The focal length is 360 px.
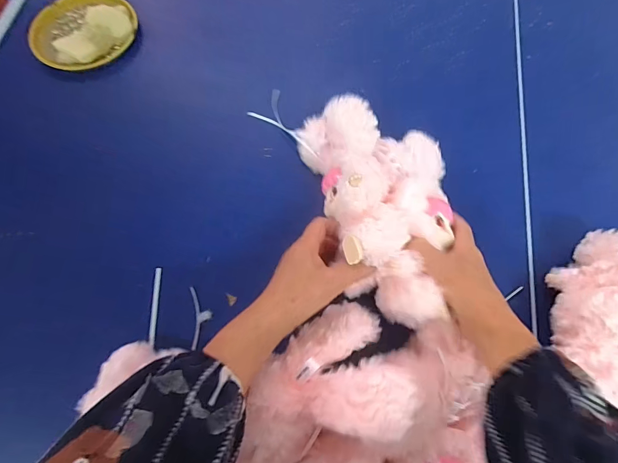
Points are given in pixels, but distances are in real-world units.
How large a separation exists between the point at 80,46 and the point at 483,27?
1.903 ft

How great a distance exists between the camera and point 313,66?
500 mm

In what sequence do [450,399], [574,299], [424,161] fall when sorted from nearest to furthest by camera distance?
[450,399]
[574,299]
[424,161]

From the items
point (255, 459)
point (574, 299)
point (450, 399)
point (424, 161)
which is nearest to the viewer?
point (255, 459)

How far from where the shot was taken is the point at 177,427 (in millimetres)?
223

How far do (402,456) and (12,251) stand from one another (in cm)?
64.7

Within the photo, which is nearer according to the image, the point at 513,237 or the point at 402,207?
the point at 402,207

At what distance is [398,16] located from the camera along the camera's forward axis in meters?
0.541

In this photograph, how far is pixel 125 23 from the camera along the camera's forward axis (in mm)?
516

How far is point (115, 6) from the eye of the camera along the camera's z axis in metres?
0.527

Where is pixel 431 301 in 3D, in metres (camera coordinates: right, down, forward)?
(0.105, 0.059, 0.307)

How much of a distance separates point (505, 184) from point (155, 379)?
0.431 meters

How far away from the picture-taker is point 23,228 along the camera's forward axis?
61.3 cm

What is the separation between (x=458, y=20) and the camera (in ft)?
1.777

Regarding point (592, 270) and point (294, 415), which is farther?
point (592, 270)

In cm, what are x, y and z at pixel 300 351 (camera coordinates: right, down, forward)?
(-0.7, 10.5, 31.5)

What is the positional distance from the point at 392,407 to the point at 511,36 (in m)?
0.539

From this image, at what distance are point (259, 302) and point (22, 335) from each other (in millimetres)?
507

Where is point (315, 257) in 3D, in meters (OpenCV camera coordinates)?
(0.006, 0.024, 0.335)

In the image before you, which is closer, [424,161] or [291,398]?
[291,398]

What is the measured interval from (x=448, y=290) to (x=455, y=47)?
0.395 m

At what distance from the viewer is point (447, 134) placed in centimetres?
47.5

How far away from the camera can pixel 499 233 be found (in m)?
0.425
